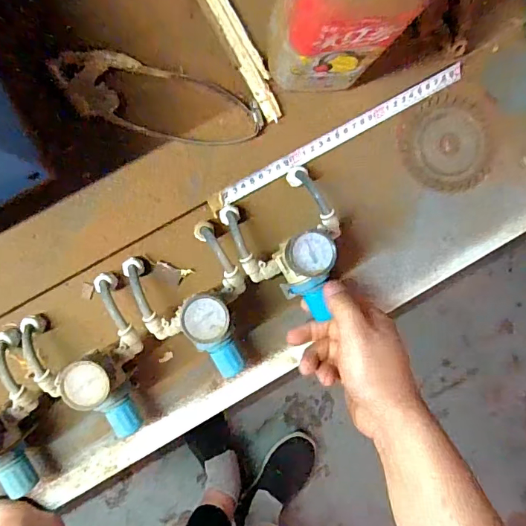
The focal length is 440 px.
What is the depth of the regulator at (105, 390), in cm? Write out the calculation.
Opposite edges: (85, 357), (126, 438)
True size ~ 8.3 cm
Apparent size = sqrt((126 - 85)**2 + (438 - 357)**2) = 91 px
Depth = focal length * true size / apparent size = 440 * 8.3 / 91 = 40.1 cm
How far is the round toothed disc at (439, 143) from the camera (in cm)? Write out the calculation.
Opposite edges: (445, 94), (445, 192)
True size ~ 10.4 cm
Apparent size = 192 - 94 = 98 px
Depth = focal length * true size / apparent size = 440 * 10.4 / 98 = 46.7 cm
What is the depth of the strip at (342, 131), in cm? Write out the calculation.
Opposite edges: (220, 201), (461, 70)
True size ~ 28.2 cm
Apparent size = sqrt((461 - 220)**2 + (201 - 70)**2) = 274 px
Depth = focal length * true size / apparent size = 440 * 28.2 / 274 = 45.3 cm
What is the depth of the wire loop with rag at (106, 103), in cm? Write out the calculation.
Opposite edges: (47, 67), (262, 132)
True size ~ 21.5 cm
Apparent size = sqrt((262 - 47)**2 + (132 - 67)**2) = 225 px
Depth = focal length * true size / apparent size = 440 * 21.5 / 225 = 42.0 cm
